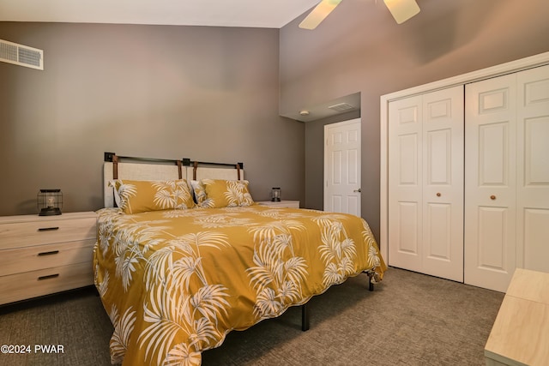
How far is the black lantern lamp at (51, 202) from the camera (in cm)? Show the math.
Opposite edges: (49, 189), (49, 215)
Physical size ≈ 26.0 cm
Apparent size = 215 - 189 = 26 px
Focal length ≈ 260 px
Depth = focal length * physical size / apparent size = 260 * 26.0 / 26 = 260.0 cm
